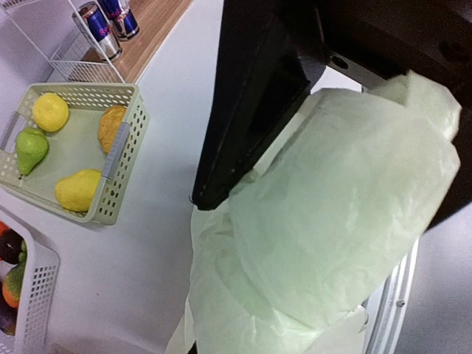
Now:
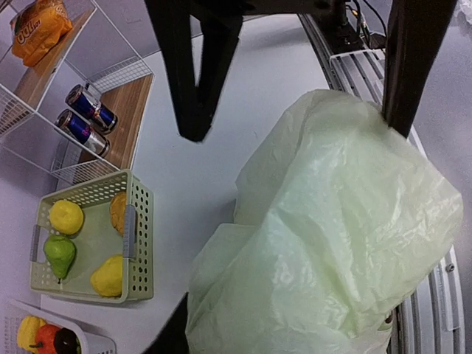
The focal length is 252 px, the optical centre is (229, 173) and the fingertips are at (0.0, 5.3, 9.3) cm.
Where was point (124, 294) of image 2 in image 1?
[89, 215]
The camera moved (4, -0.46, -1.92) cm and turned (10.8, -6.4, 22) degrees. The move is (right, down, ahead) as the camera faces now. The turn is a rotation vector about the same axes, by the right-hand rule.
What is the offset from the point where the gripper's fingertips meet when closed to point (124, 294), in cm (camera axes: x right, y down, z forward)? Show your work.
Match in image 1: (89, 215)
Lens distortion: too large to triangulate
Depth by eye ≈ 29.2 cm
Right of the camera ≈ -14.1 cm
Down from the camera ≈ 16.4 cm
Offset = (right, down, depth) - fingertips = (-14.1, 16.4, 29.2) - (0.0, 5.3, 9.3) = (-14.1, 11.1, 19.9) cm
Would the fingertips close on that exact spot? no
